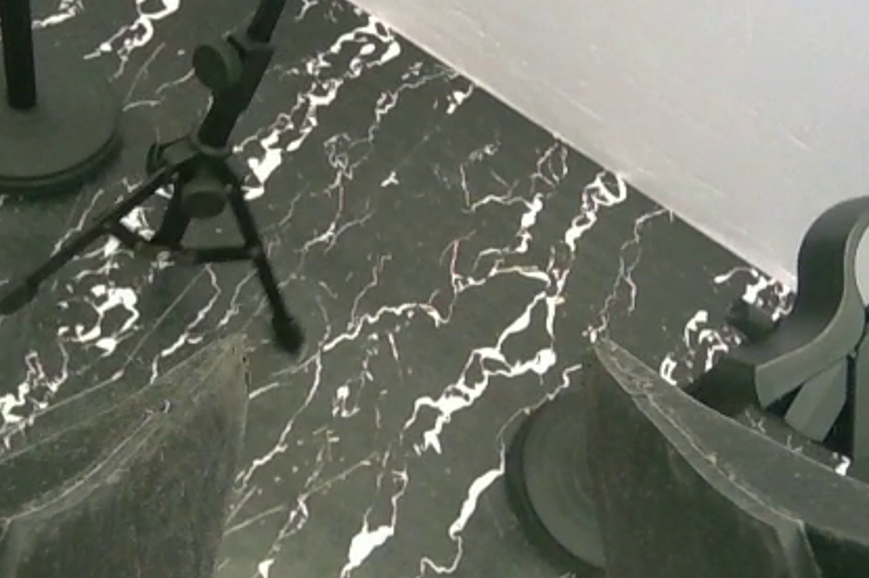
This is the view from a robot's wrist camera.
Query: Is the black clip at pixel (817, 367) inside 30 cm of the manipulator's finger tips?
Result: Yes
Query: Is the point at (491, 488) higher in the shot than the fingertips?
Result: No
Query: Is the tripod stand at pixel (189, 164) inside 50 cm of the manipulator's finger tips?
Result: Yes
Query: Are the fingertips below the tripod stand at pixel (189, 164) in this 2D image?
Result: Yes
